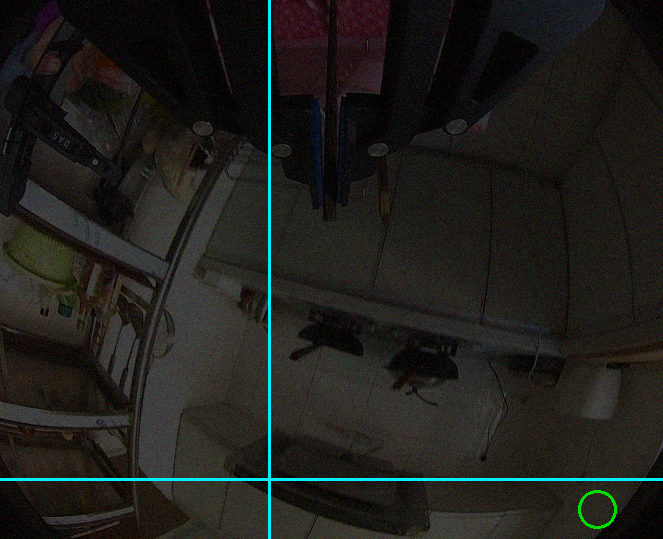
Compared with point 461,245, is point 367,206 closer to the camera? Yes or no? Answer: No.
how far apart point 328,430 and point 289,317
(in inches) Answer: 28.3 in.
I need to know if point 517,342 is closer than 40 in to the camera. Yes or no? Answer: Yes.
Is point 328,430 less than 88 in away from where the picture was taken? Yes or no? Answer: Yes.
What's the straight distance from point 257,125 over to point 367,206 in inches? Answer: 36.7 in.
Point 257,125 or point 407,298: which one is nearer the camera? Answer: Point 257,125.
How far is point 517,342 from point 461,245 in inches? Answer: 15.8 in.
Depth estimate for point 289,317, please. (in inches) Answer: 59.1 in.
